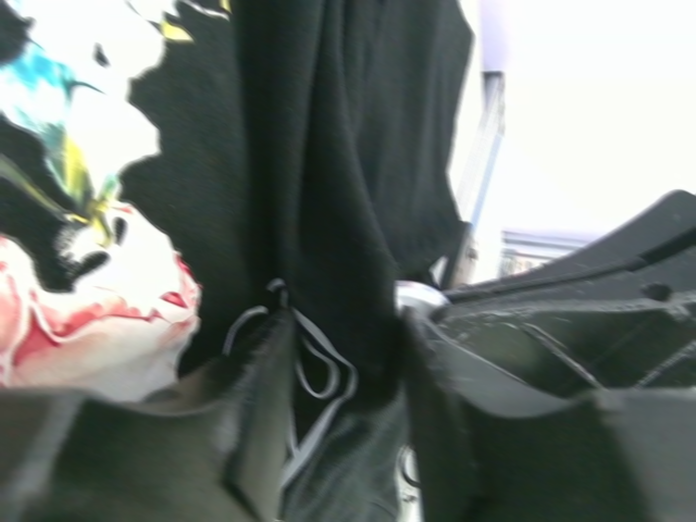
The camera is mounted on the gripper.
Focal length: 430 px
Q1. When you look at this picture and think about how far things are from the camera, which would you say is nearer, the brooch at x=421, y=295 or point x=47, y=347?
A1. point x=47, y=347

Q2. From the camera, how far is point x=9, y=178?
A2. approximately 7.1 cm

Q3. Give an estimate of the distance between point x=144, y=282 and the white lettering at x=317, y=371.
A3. approximately 6.7 cm

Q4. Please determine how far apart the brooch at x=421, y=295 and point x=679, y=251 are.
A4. approximately 10.1 cm

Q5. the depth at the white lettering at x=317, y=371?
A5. approximately 14.3 cm

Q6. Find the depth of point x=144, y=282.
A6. approximately 9.7 cm

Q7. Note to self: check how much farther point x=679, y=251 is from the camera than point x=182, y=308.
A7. approximately 5.1 cm

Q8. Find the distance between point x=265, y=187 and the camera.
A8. approximately 12.4 cm

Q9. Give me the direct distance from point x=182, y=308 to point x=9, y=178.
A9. approximately 4.7 cm

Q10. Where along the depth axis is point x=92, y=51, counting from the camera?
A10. approximately 8.0 cm

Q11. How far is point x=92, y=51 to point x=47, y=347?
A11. approximately 5.7 cm

